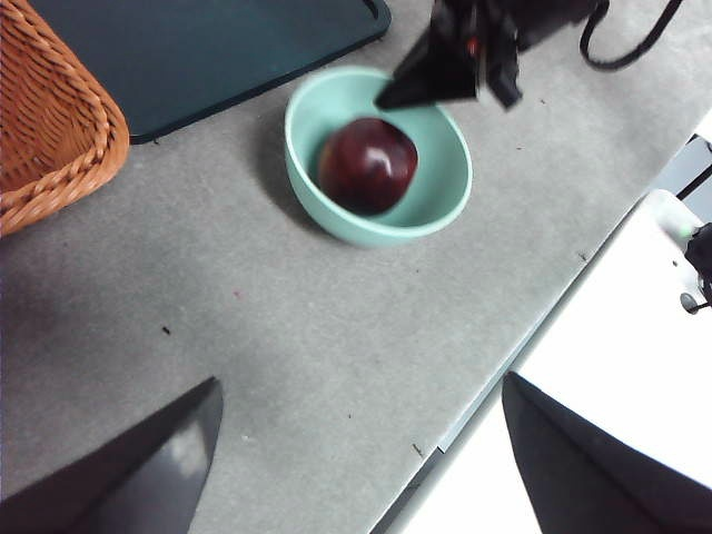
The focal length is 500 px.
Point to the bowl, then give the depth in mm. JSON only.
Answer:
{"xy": [439, 213], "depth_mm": 322}

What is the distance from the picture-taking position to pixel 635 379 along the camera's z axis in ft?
1.24

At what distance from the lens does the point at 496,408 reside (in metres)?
0.33

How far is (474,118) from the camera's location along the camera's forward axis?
43.4cm

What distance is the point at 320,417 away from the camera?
11.31 inches

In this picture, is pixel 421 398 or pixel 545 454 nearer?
pixel 545 454

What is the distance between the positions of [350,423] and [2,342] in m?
0.18

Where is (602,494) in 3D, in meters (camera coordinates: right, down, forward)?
(0.037, 0.035, 0.079)

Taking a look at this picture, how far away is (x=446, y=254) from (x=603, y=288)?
0.14 meters

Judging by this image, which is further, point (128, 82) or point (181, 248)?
point (128, 82)

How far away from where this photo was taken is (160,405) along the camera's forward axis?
0.26 metres

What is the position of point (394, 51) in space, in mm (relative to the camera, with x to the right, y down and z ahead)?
(25, -184, 431)

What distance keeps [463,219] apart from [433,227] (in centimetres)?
9.0

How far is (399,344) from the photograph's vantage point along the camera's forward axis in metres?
0.32

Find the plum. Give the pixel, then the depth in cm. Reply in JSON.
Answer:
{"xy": [369, 166], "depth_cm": 31.1}

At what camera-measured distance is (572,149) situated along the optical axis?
0.46m

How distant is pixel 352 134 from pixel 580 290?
0.22 meters

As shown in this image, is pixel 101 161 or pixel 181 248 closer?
pixel 101 161

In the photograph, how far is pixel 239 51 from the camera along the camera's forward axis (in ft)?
1.20
